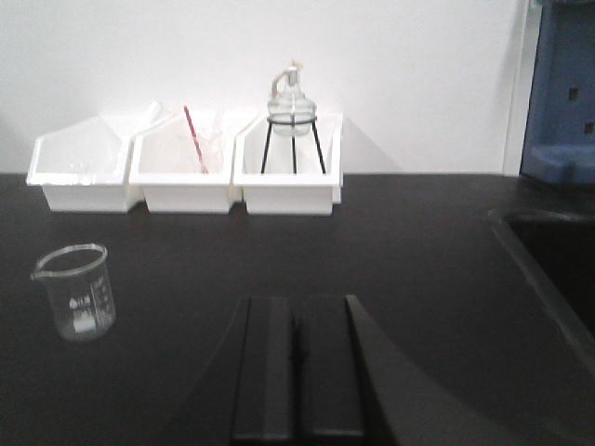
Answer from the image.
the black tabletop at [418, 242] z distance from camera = 0.605 meters
